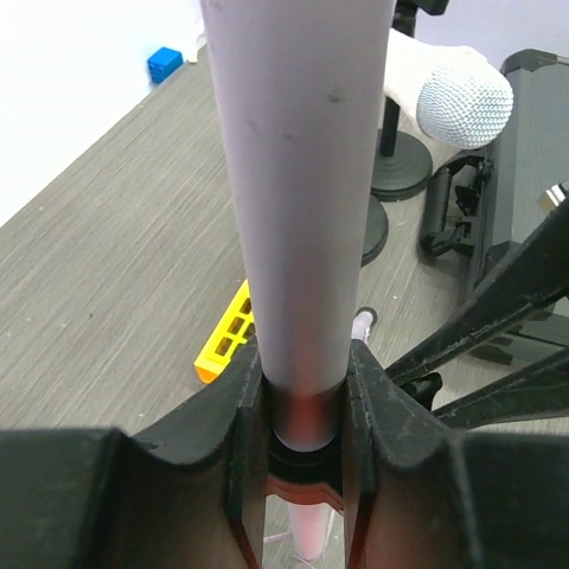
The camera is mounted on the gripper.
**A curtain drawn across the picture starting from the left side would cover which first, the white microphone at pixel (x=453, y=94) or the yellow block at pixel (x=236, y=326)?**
The yellow block

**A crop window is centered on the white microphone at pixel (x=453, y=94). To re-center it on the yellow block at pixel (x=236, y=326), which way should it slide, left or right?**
Left

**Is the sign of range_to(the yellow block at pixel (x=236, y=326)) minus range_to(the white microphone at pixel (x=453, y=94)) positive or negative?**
Positive

